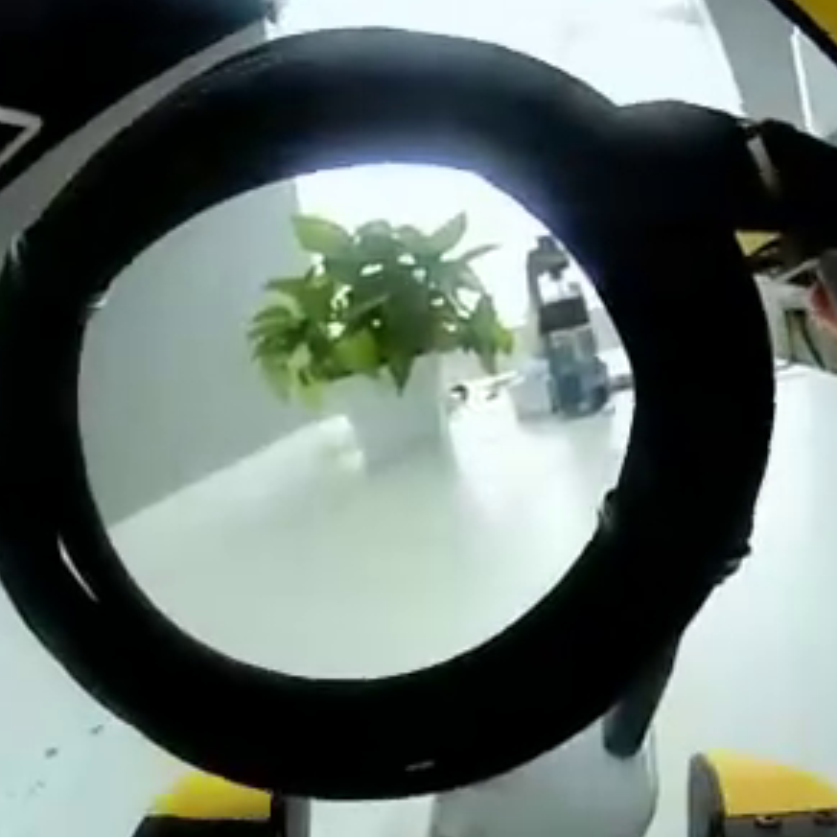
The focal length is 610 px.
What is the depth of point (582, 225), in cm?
6.1
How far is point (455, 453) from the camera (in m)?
0.757
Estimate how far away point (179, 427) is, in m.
2.472
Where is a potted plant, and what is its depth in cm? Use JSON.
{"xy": [386, 297], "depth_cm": 73.7}
